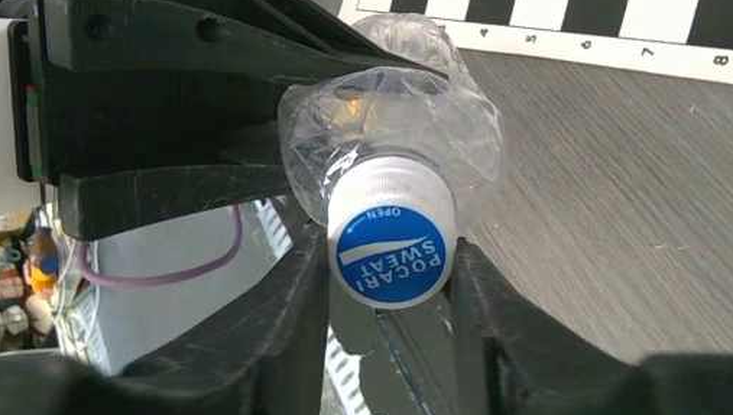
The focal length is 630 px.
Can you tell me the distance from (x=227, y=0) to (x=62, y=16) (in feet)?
0.200

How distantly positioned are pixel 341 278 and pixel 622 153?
0.258 m

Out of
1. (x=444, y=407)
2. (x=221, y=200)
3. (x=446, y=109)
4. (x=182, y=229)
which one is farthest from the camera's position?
(x=182, y=229)

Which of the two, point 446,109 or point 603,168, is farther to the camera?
point 603,168

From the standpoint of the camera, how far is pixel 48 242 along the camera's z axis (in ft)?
2.611

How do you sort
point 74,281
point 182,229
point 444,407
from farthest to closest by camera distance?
point 74,281 > point 182,229 > point 444,407

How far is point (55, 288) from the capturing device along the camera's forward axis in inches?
31.21

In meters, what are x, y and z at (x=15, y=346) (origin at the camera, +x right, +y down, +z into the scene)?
(-1.383, 0.545, 2.569)

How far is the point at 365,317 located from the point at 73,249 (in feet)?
1.612

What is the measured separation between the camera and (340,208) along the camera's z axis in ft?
0.462

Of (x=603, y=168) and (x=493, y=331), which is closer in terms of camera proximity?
(x=493, y=331)

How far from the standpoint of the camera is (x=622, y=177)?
1.062 feet

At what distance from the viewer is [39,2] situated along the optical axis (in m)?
0.173

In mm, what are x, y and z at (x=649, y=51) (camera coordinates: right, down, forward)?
(148, -81, 313)

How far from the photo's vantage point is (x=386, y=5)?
0.458 metres

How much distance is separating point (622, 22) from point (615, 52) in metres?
0.017

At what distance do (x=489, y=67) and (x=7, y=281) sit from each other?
2.783 m

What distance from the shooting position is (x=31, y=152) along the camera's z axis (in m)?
0.195

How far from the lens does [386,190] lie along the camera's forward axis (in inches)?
5.40

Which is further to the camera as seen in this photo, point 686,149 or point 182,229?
point 182,229

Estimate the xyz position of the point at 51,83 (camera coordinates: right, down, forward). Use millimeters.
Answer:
(-90, -36, 183)

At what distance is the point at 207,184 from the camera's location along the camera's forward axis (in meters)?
0.210
